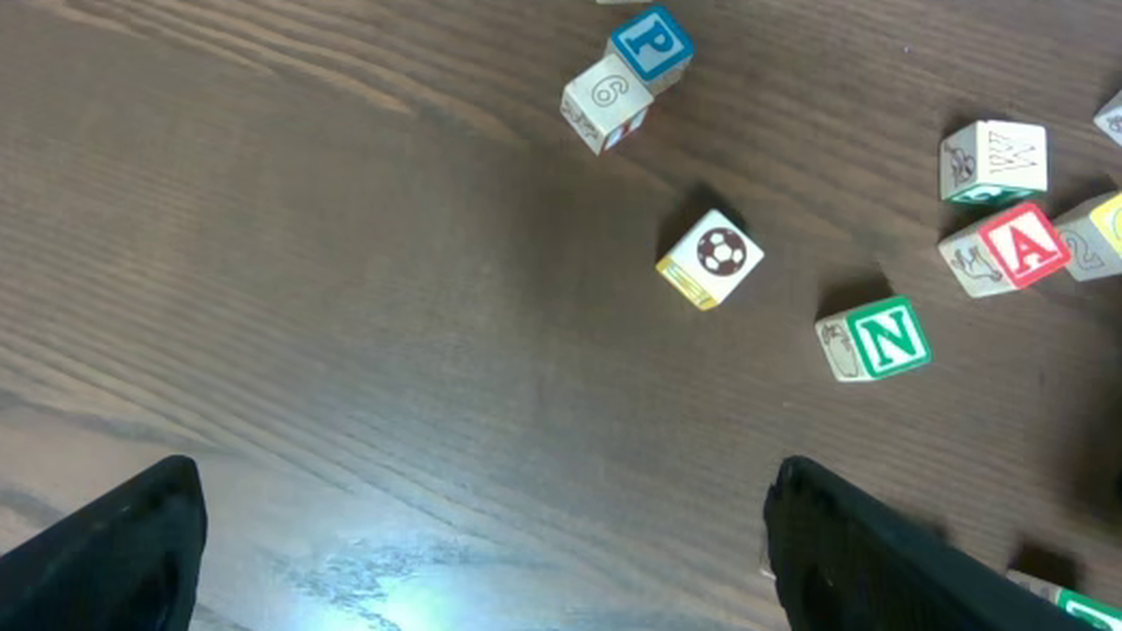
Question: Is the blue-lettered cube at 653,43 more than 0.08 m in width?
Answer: no

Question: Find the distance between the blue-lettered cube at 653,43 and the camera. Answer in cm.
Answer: Roughly 32.4 cm from the viewpoint.

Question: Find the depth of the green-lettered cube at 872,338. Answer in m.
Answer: Close to 0.293 m.

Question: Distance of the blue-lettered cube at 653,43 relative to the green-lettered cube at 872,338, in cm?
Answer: Around 16.1 cm.

